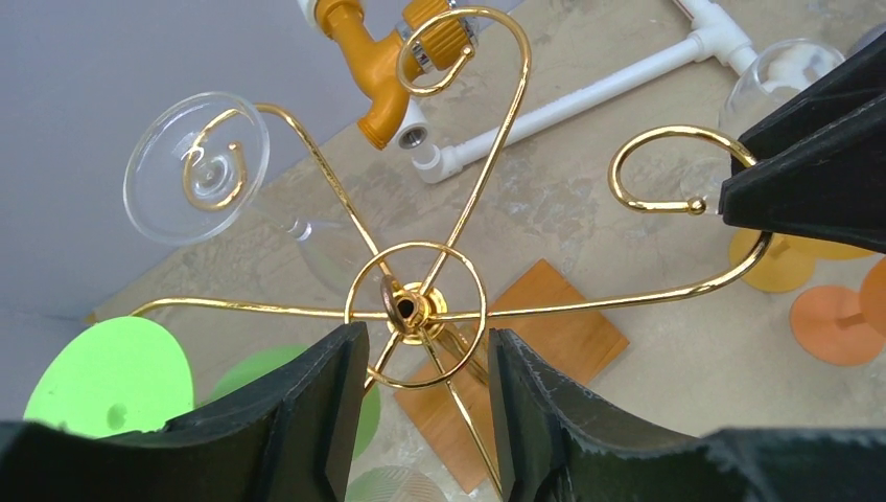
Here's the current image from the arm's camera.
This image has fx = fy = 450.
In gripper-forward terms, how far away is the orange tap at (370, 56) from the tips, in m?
0.158 metres
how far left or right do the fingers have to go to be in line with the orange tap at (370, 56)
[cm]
3.5 centimetres left
